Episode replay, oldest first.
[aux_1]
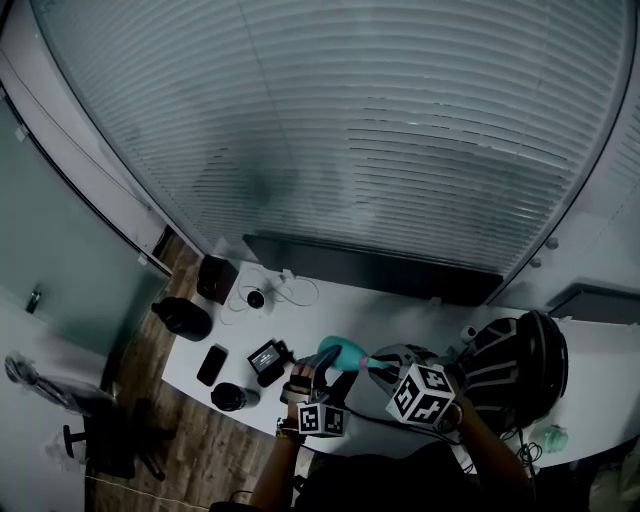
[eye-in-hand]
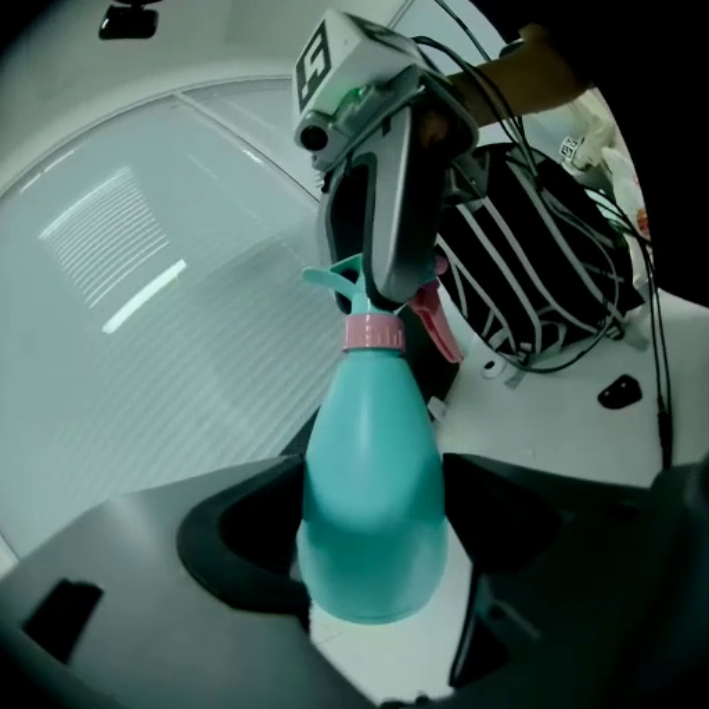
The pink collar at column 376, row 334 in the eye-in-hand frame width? Approximately 1.5 cm
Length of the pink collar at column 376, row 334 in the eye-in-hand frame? Approximately 2.5 cm
